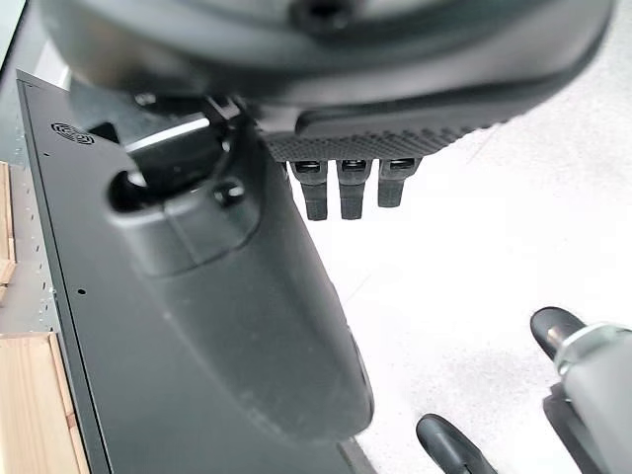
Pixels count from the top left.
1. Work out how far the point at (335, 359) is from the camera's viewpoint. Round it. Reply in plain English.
The range from the camera to the point at (335, 359) is 7 centimetres.
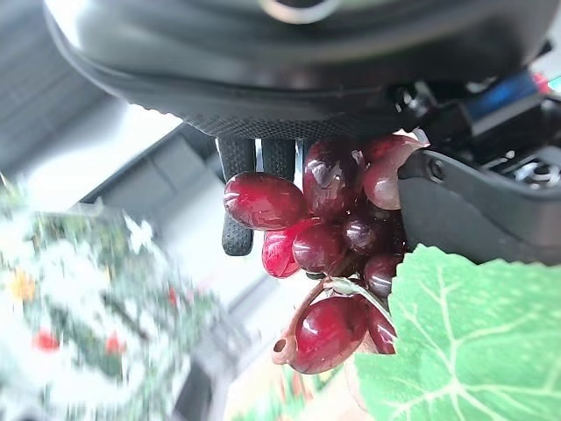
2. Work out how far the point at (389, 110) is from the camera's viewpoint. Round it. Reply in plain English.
The range from the camera to the point at (389, 110) is 6 centimetres.
